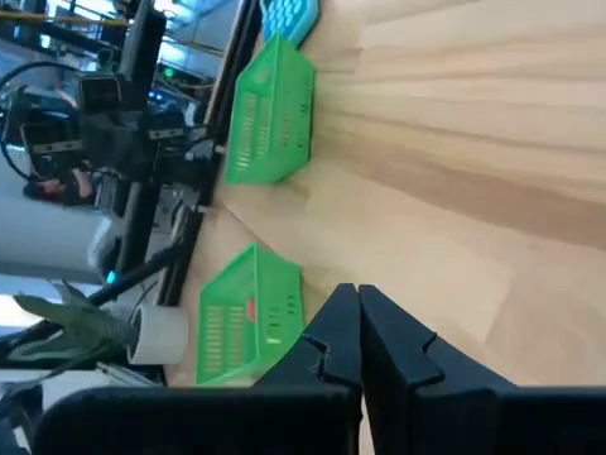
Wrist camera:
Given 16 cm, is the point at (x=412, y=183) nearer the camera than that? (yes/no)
no

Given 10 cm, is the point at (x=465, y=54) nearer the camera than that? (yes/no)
no

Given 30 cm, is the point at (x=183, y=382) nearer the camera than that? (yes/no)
no

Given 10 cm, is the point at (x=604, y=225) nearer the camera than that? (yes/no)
no

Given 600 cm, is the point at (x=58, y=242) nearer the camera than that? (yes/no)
yes

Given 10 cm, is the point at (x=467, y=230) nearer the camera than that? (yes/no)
no

